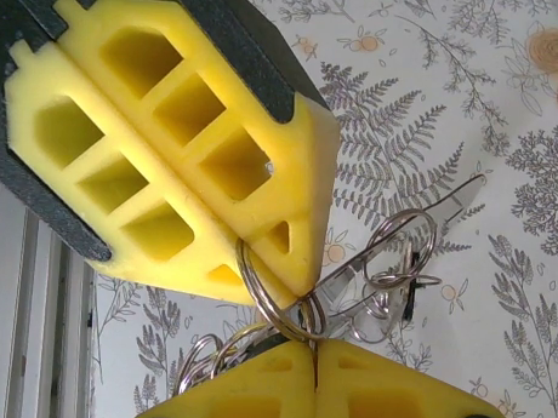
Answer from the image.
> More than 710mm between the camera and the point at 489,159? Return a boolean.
False
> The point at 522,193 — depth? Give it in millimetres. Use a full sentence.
The estimated depth of the point at 522,193 from the camera is 277mm.
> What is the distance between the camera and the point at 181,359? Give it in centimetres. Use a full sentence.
From the viewpoint of this photo, the point at 181,359 is 26.9cm away.
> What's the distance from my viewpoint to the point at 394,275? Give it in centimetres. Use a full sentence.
Measured from the camera, the point at 394,275 is 26.6cm away.
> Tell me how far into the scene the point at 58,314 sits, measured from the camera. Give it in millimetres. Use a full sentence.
The point at 58,314 has a depth from the camera of 296mm.
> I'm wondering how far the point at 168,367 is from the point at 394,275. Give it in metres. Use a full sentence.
The distance of the point at 394,275 from the point at 168,367 is about 0.135m.
